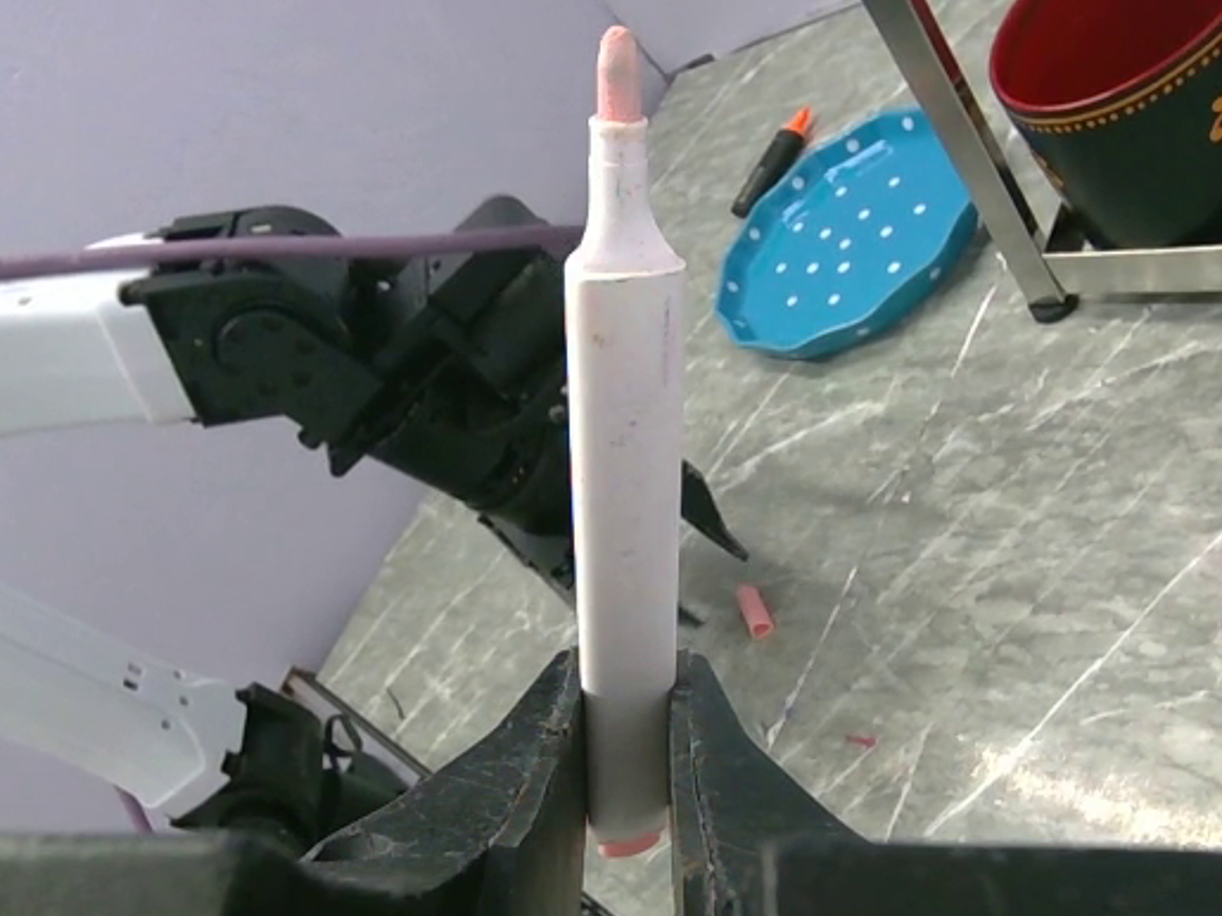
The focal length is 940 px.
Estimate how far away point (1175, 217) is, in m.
0.377
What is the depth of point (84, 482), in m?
0.720
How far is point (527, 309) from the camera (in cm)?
35.5
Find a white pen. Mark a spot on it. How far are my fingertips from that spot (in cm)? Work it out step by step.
Where the fingertips would meet: at (629, 678), depth ≈ 14.9 cm
White pen: at (622, 269), depth ≈ 9.6 cm
Forward = object depth − fingertip depth = 9.6 − 14.9 = -5.3 cm
Right of the fingertips ≈ 0.1 cm
Down from the fingertips ≈ -4.9 cm
Straight-line distance = √(forward² + right² + down²) = √((-5.3)² + 0.1² + (-4.9)²) = 7.2 cm
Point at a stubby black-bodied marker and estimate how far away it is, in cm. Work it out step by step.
Position in the image: (784, 150)
Edges: (739, 216), (811, 109)
Span in the image = √((811 − 739)² + (216 − 109)²) = 129 px
Actual span ≈ 10.3 cm
Depth = focal length × actual span / span in the image = 940 × 10.3 / 129 = 75.1 cm
